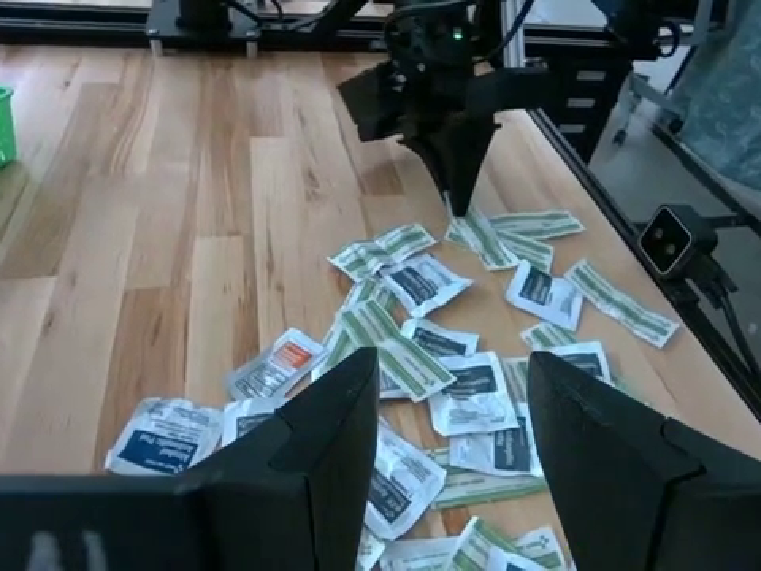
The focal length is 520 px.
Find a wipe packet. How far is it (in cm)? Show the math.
Location: (170, 433)
Edge pixels: (121, 436), (219, 436)
Apparent size = 219 - 121 = 98 px
Actual size ≈ 5.2 cm
Distance from the camera = focal length × actual size / apparent size = 520 × 5.2 / 98 = 27.6 cm
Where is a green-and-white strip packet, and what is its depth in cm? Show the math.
Location: (650, 325)
Edge pixels: (570, 269), (669, 338)
Apparent size = √((669 - 570)² + (338 - 269)²) = 121 px
Actual size ≈ 8.9 cm
Distance from the camera = focal length × actual size / apparent size = 520 × 8.9 / 121 = 38.2 cm
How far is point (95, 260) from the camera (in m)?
0.363
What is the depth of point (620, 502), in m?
0.070
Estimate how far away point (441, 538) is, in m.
0.259
